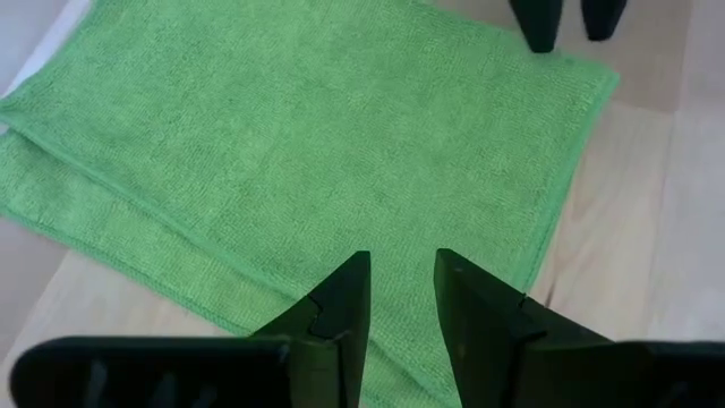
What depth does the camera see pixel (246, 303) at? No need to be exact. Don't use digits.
eighteen centimetres
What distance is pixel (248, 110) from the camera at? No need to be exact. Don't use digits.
twenty-two centimetres
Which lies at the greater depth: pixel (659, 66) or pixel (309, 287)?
pixel (659, 66)
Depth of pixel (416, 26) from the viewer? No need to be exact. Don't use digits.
twenty-three centimetres
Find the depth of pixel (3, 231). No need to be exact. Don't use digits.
twenty centimetres
